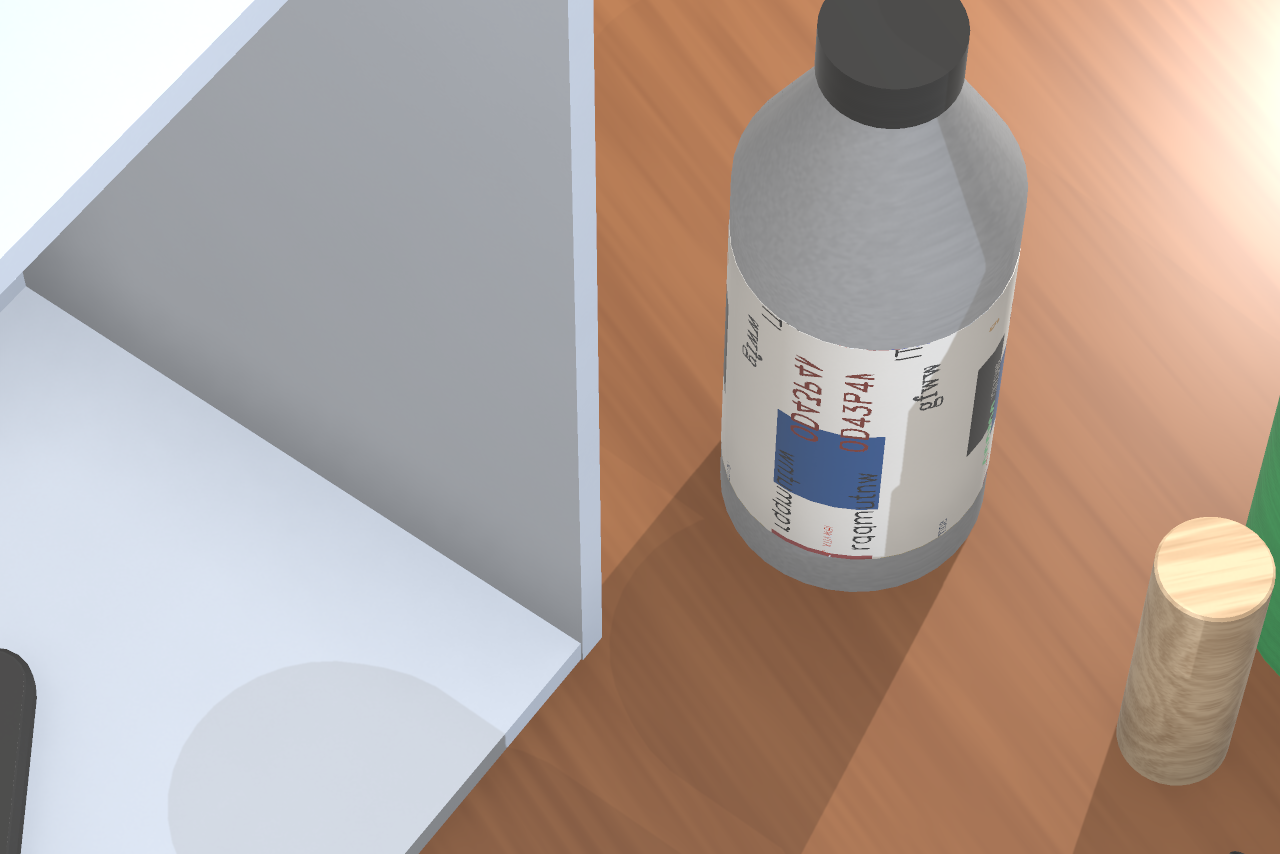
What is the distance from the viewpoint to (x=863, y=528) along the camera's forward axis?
0.87 metres

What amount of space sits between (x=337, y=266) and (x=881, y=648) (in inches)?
6.34

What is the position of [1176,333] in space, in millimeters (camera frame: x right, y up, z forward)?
(128, 22, 936)

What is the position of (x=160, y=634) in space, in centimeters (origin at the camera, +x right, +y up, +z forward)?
(-10.8, -4.7, 88.4)

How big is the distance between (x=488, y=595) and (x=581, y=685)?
0.096 feet

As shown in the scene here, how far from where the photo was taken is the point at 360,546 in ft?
2.94

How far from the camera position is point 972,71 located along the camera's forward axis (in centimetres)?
97.7

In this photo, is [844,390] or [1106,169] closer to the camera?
[844,390]

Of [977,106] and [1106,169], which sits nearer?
[977,106]

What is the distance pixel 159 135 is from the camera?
0.83 metres

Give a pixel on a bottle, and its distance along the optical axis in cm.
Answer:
(868,301), 79.8 cm

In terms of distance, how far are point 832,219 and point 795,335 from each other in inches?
1.39

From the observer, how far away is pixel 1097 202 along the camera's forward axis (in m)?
0.96

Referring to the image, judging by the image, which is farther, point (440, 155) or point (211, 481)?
point (211, 481)

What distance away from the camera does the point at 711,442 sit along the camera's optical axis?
920 millimetres

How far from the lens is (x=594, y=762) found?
87.6cm

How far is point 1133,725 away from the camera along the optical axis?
862mm

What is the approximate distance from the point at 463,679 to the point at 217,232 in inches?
4.56
